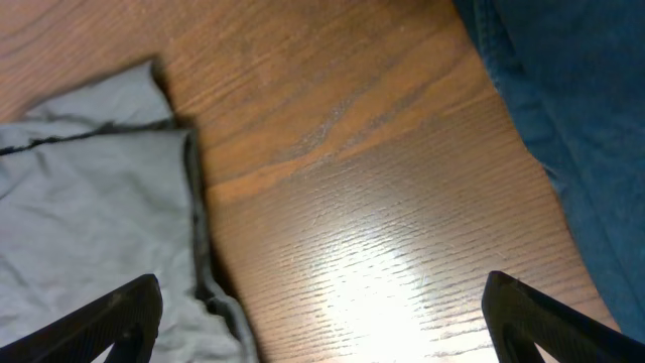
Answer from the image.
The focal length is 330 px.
To aim directly at the blue garment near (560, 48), the end effector must shift, in its own camera frame, up.
Looking down the gripper's axis, the fingertips are behind the grey cloth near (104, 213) by 18.3 centimeters.
The along-axis distance from the fingertips to the blue garment works out to 11.2 centimeters.
Relative to my fingers, the grey cloth is on my left.
